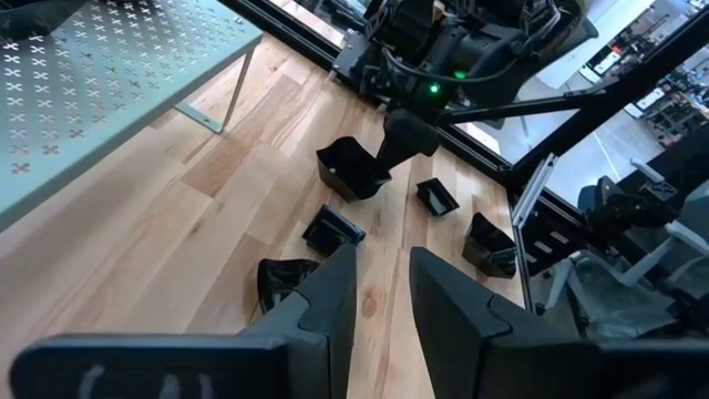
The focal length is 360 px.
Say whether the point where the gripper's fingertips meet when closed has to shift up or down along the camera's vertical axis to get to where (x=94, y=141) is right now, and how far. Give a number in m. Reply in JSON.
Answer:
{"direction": "up", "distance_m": 0.052}

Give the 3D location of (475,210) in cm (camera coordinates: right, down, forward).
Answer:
(20.7, 1.3, 62.7)

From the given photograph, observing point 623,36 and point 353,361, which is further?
point 623,36

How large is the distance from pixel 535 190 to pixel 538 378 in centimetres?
69.8

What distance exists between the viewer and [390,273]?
1.425 ft

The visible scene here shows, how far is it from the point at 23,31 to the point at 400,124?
1.040 ft

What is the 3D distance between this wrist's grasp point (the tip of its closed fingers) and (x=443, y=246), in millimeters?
426

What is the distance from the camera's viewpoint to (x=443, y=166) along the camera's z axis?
2.162 feet

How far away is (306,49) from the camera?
638 mm

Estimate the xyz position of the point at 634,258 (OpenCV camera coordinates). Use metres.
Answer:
(1.364, 0.277, 1.747)

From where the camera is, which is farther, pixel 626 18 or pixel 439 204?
pixel 626 18

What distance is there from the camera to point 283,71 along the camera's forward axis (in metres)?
0.579

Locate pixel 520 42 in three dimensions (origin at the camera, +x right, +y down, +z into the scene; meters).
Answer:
(0.163, -0.160, 0.357)

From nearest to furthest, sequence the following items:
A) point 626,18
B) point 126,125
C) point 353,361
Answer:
point 126,125 < point 353,361 < point 626,18

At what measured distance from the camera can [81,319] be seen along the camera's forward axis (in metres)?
0.255

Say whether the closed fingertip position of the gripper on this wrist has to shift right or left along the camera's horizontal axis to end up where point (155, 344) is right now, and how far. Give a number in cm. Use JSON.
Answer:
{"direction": "left", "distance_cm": 3.0}

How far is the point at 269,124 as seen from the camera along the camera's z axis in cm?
48.4

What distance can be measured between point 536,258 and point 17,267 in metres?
0.883

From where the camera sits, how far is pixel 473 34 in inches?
15.03

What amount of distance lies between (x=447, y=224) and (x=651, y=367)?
531 millimetres

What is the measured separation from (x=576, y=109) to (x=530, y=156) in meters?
0.115

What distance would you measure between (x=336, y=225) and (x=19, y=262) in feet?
0.893

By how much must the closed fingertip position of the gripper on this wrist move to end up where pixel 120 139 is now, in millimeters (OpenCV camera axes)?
(-147, -56, 96)

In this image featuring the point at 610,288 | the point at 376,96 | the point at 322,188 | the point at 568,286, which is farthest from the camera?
the point at 568,286

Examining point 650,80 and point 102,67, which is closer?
point 102,67

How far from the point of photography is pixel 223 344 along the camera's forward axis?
35mm

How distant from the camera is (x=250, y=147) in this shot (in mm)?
440
